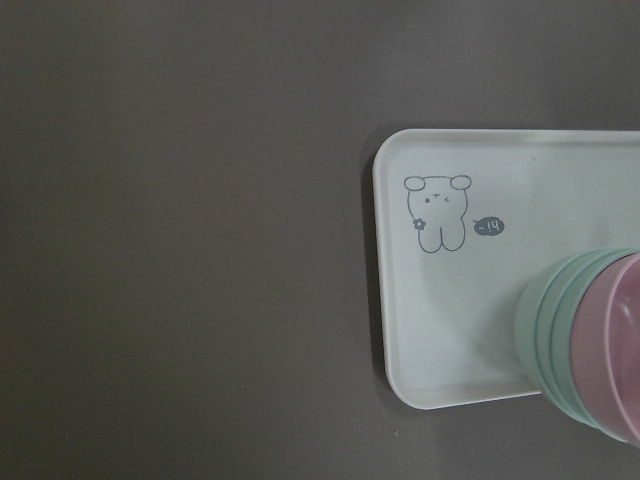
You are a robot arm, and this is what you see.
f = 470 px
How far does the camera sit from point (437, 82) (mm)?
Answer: Approximately 380 millimeters.
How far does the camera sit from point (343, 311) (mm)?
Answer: Approximately 357 millimeters.
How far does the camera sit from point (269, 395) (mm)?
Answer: Approximately 342 millimeters.
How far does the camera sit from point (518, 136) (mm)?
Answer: Approximately 393 millimeters.
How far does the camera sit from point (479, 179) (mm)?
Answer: Approximately 386 millimeters.
